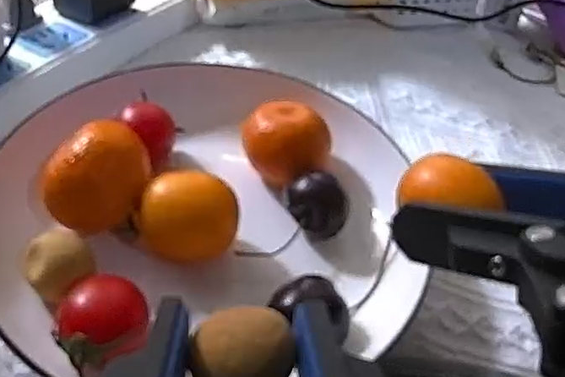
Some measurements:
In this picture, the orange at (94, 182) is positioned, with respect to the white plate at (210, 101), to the left.
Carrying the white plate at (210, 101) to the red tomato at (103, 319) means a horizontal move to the left in the frame.
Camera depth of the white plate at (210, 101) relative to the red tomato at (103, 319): farther.
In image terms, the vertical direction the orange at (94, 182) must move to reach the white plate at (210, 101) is up.
